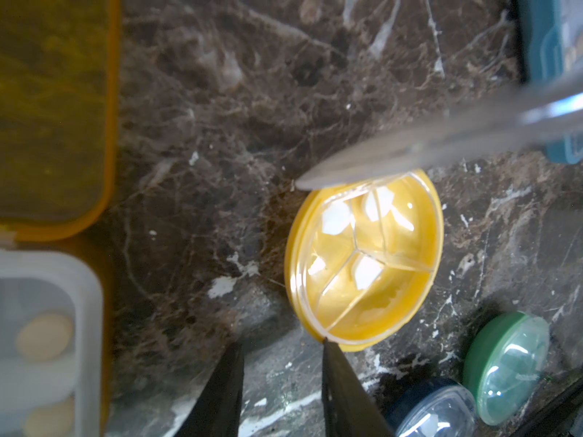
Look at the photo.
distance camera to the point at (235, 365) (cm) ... 8.1
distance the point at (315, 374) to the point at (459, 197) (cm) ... 11.6
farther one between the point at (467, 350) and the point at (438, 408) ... point at (467, 350)
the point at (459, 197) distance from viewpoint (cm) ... 13.8
